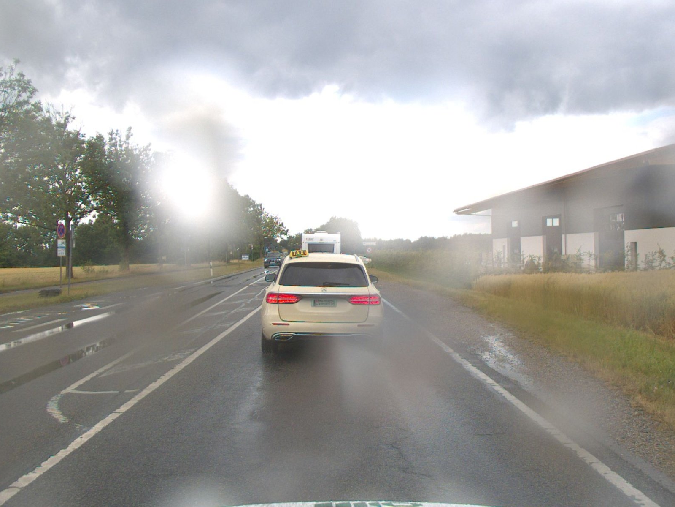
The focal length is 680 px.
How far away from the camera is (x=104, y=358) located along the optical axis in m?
10.0

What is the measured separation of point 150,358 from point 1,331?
684cm

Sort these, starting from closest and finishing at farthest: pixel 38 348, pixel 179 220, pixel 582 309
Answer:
pixel 38 348 → pixel 582 309 → pixel 179 220

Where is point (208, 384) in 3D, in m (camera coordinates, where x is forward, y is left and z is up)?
(7.88, 1.50, -1.44)

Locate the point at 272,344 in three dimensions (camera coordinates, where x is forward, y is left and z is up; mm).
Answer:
(9167, 879, -1168)

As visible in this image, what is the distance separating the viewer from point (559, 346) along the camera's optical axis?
11083mm

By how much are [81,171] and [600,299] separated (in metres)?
43.3

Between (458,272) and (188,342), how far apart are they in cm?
2789

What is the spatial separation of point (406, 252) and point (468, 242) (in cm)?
2414

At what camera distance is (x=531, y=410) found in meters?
6.67

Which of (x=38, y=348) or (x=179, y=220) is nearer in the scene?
(x=38, y=348)

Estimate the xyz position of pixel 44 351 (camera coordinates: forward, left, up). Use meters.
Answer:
(10.90, 4.70, -1.49)

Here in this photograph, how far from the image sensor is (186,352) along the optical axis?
10.4 metres

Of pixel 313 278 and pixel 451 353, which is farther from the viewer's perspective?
pixel 451 353

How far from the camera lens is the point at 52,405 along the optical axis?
22.8 feet

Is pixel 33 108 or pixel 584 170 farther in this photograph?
pixel 584 170

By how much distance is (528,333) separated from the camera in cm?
1331

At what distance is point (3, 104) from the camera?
35538mm

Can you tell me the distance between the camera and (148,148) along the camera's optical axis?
5983cm

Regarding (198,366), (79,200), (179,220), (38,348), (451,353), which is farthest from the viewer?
(179,220)

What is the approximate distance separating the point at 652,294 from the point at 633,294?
1237 millimetres

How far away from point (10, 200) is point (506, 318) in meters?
27.0

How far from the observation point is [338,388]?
298 inches
